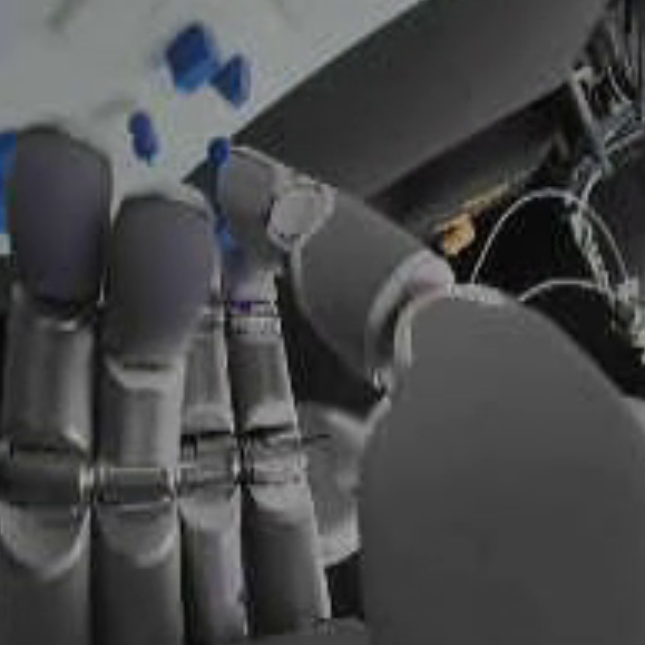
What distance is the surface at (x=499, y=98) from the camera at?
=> 529 millimetres
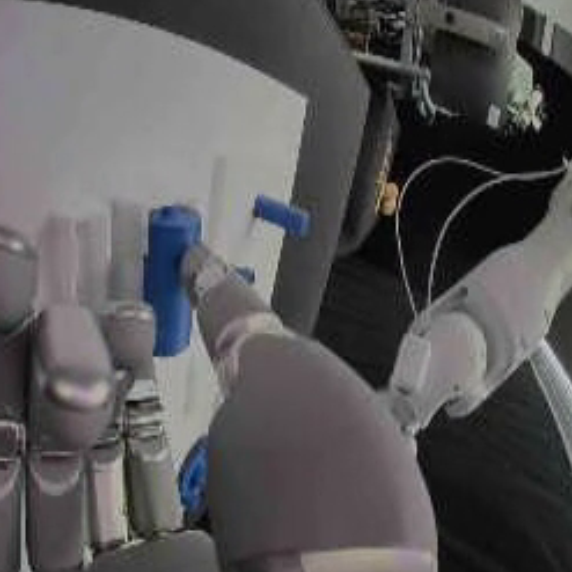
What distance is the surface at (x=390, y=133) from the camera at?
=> 1486 millimetres
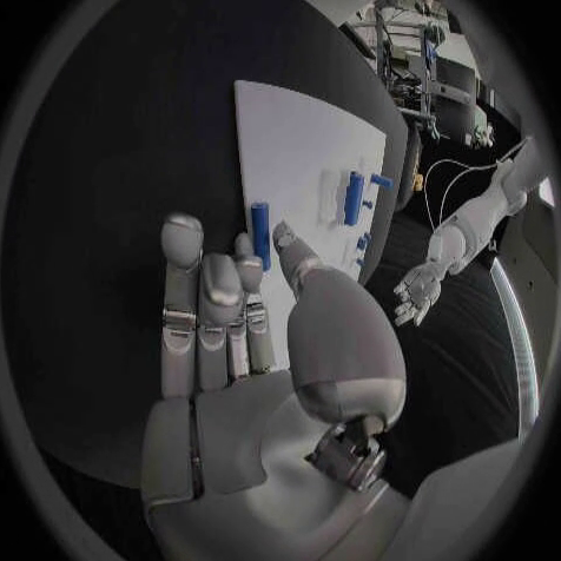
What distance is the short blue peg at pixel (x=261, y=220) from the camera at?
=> 130 millimetres
